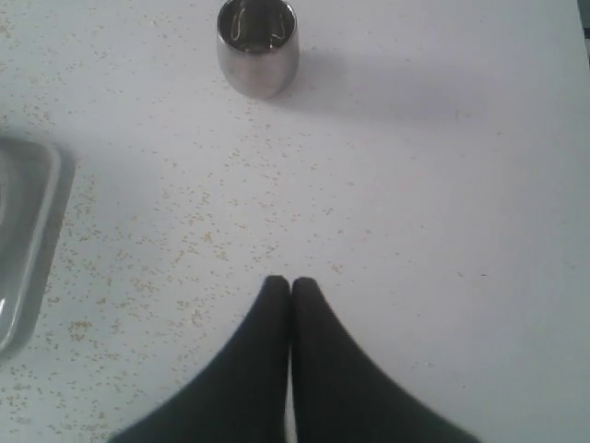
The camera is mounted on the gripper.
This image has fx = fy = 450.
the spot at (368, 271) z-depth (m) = 0.41
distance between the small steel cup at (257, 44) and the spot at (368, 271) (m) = 0.25
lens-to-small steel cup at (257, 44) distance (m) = 0.46
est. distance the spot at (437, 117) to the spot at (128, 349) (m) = 0.36
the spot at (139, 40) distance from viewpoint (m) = 0.49
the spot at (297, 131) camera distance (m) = 0.46
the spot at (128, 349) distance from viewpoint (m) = 0.38
